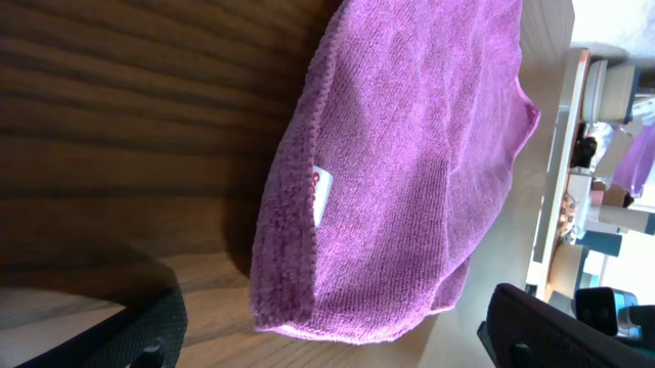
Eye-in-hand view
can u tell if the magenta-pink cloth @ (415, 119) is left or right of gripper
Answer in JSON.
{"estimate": "right"}
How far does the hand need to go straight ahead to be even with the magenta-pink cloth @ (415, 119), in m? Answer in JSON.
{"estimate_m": 0.111}
